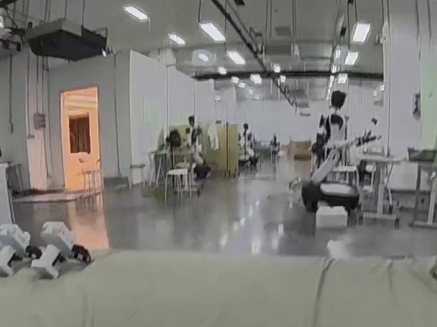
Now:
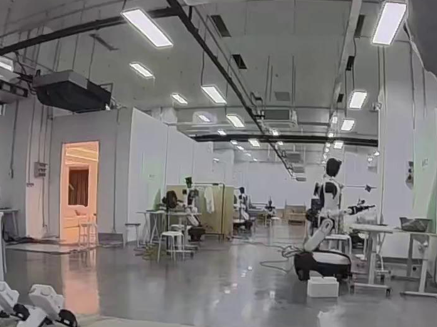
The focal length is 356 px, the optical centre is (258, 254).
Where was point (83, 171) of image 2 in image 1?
[83, 119]
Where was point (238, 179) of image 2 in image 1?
[241, 116]
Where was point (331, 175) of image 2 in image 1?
[337, 107]
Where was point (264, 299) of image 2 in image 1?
[273, 232]
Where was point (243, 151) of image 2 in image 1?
[245, 88]
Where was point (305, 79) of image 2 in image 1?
[306, 13]
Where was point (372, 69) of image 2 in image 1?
[375, 2]
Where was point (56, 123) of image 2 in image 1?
[52, 73]
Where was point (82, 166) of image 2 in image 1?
[82, 114]
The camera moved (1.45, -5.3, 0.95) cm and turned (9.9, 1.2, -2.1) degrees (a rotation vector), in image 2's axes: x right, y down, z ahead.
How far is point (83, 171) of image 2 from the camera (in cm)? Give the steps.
Same point in image 1: (83, 119)
Lens distortion: too large to triangulate
Depth ≈ 727.1 cm
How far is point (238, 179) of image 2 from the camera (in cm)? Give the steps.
Same point in image 1: (241, 116)
Lens distortion: too large to triangulate
Depth ≈ 764.3 cm
